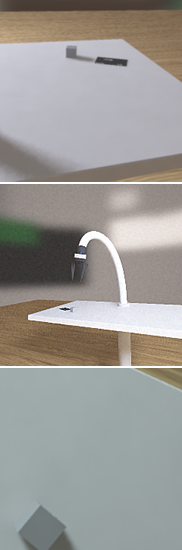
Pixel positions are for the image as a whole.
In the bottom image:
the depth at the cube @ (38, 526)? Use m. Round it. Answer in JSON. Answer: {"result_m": 0.30}
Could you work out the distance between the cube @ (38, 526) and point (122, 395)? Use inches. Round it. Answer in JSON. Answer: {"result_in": 5}
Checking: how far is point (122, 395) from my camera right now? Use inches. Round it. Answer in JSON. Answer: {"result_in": 14}
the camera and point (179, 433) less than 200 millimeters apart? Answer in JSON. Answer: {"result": false}
